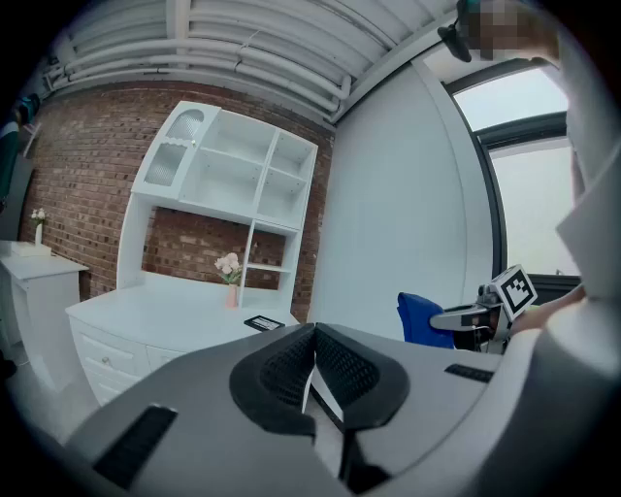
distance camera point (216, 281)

91.3 centimetres

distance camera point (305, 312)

125.5 centimetres

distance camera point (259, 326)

57.5 centimetres

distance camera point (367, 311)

80.6 centimetres

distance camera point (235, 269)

68.2 centimetres

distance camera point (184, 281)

73.7 centimetres

